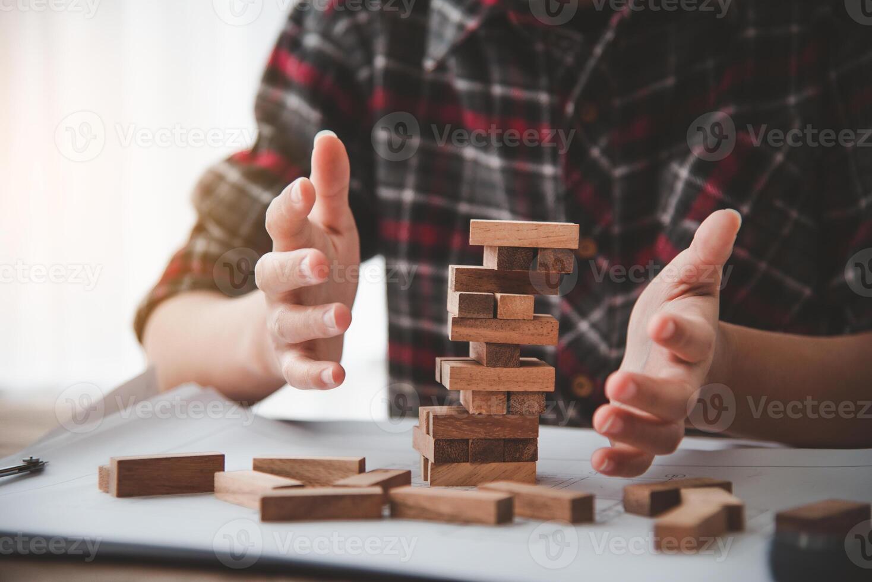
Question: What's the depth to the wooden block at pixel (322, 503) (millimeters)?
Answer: Roughly 503 mm.

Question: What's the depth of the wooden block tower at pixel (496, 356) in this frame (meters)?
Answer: Roughly 0.571 m.

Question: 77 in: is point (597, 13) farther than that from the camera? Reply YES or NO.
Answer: NO.

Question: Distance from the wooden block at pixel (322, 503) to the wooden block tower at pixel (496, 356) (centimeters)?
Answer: Roughly 13.2 cm.

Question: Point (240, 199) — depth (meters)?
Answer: Roughly 0.854 m.

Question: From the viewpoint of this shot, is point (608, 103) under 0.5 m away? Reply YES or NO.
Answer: NO.

